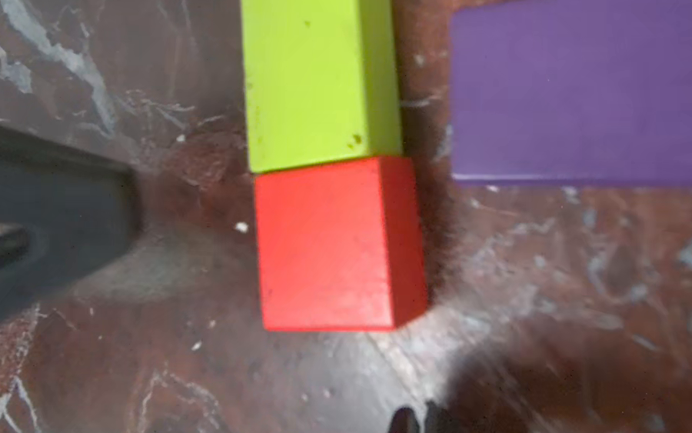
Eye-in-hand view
[INFO] point column 690, row 411 z distance from camera: 8.3 cm
[INFO] point column 638, row 152 distance from lens: 7.1 cm
[INFO] point column 294, row 84 depth estimate: 10.5 cm
[INFO] point column 283, row 183 observed depth: 10.8 cm
[INFO] point column 665, row 383 z distance from camera: 8.4 cm
